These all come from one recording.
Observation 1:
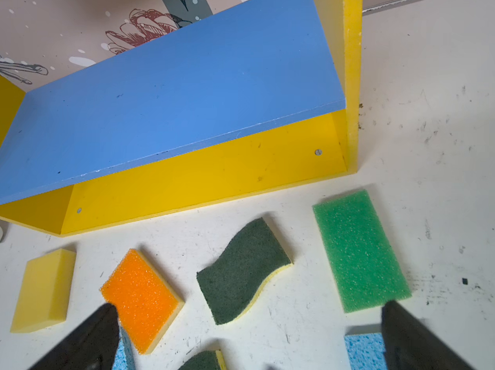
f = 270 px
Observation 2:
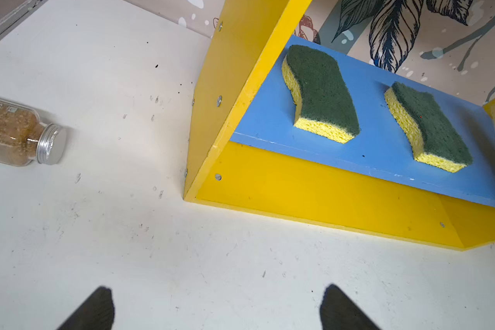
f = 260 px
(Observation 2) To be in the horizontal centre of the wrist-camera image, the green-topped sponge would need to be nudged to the left.
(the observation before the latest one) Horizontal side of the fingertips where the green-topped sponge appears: right
